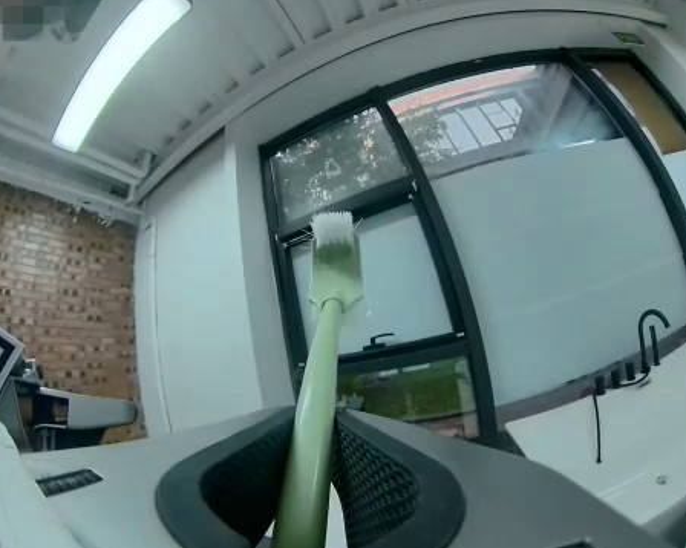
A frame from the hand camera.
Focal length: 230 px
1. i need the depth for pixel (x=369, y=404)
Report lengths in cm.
124.2 cm
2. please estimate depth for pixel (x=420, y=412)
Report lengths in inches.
45.2 in
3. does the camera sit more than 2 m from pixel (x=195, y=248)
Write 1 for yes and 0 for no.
0
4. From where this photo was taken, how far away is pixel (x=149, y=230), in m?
1.862 m
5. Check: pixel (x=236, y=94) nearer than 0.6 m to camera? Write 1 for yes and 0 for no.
0
